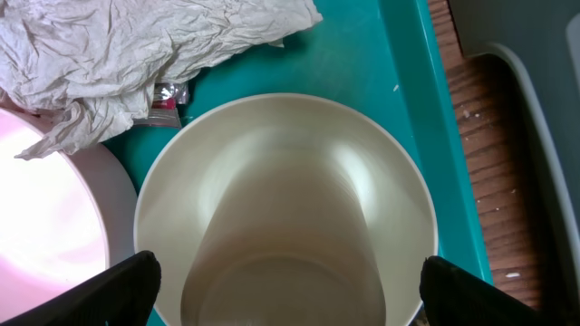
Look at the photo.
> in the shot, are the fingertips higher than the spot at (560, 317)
yes
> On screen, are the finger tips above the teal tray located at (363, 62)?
no
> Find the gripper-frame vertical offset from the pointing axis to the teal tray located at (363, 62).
5.3 cm up
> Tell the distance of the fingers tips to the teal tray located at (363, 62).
10.5 cm
